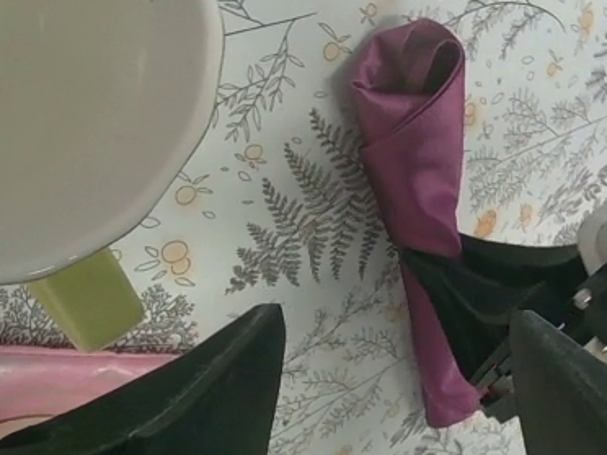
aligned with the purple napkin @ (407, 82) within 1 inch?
no
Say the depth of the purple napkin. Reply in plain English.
Estimated at 11.4 inches.
